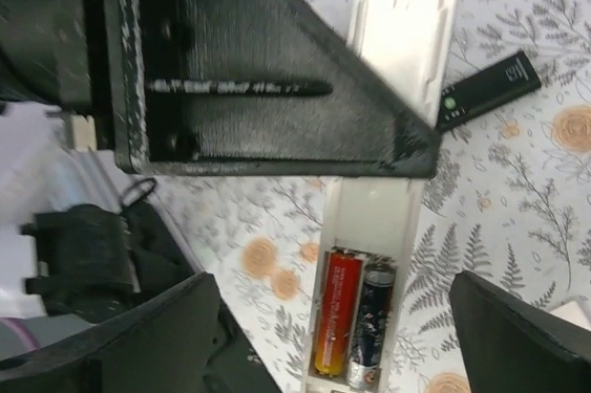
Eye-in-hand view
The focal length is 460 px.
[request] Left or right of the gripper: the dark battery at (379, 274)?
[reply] Right
